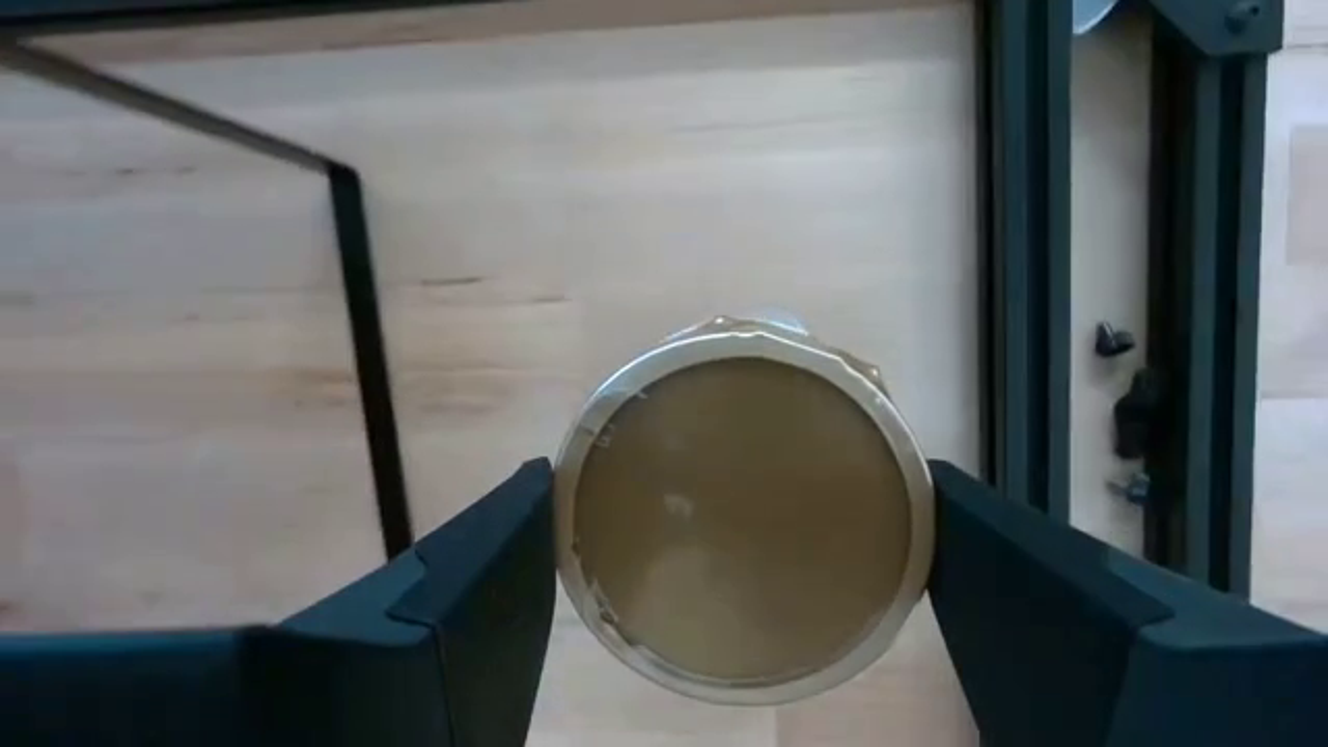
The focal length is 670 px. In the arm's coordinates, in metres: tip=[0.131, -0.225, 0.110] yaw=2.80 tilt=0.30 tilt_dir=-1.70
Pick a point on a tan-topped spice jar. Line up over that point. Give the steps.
Tan-topped spice jar: pixel (741, 528)
Where the gripper would land: (740, 489)
Offset right in the picture ≈ 0.001 m
Offset up in the picture ≈ -0.003 m
Picture right, in the arm's axes = (cos(yaw), sin(yaw)) = (cos(2.80), sin(2.80)) = (-0.942, 0.335)
Picture up, in the arm's axes = (-sin(yaw), cos(yaw)) = (-0.335, -0.942)
Move = offset right × picture right + offset up × picture up = 0.001 × (-0.942, 0.335) + (-0.003) × (-0.335, -0.942) = (0.000, 0.003) m
Target = tip + move = (0.131, -0.225) + (0.000, 0.003) = (0.131, -0.222) m
Distance to move = √(0.000² + 0.003²) = 0.003 m
Lined up before moving (within 0.02 m)? 0.003 < 0.02, so yes
